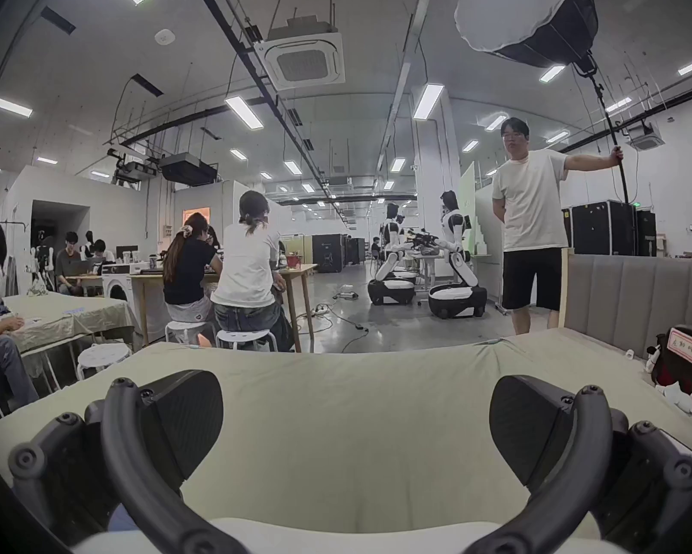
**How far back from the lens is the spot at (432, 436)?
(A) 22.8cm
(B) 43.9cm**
B

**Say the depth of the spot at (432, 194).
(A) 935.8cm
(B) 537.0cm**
B

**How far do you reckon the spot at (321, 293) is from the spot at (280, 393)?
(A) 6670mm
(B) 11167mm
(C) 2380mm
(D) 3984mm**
D

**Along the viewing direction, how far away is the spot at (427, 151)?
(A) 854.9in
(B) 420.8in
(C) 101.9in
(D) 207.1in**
D

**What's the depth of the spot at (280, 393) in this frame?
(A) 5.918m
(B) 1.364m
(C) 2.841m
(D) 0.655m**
D

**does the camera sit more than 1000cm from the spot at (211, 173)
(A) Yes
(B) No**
B

